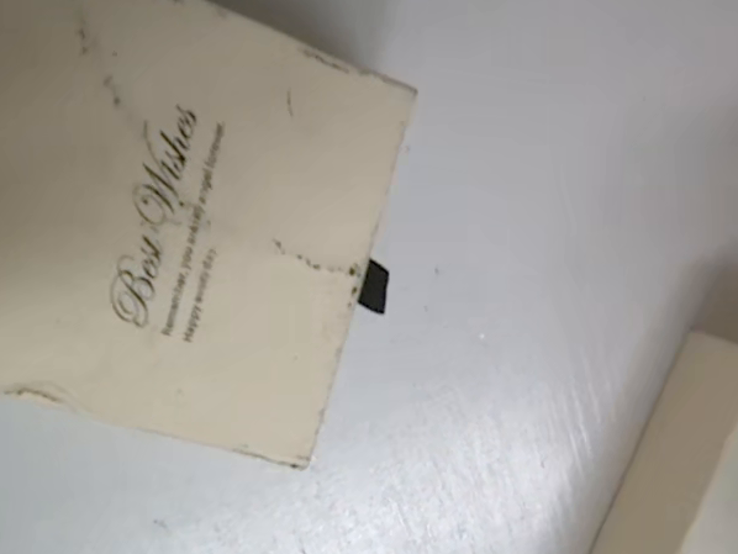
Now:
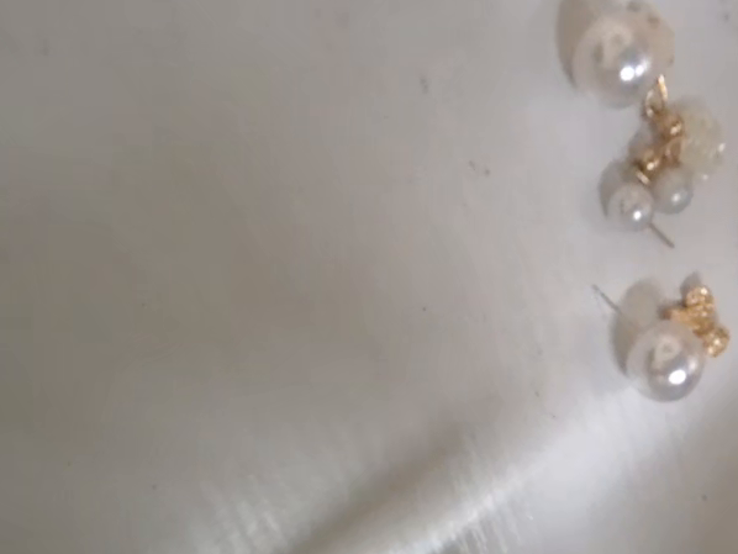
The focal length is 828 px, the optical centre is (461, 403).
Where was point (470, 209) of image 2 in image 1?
[711, 7]
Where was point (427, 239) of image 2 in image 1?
[685, 21]
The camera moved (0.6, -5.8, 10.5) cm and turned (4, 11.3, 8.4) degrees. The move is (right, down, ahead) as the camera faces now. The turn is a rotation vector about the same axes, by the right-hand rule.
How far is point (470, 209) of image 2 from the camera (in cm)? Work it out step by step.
Match in image 1: (711, 7)
Lens distortion: small, but non-square pixels can throw off triangulation
Depth ≈ 11.9 cm
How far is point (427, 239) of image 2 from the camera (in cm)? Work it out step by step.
Match in image 1: (685, 21)
Lens distortion: small, but non-square pixels can throw off triangulation
Depth ≈ 11.6 cm
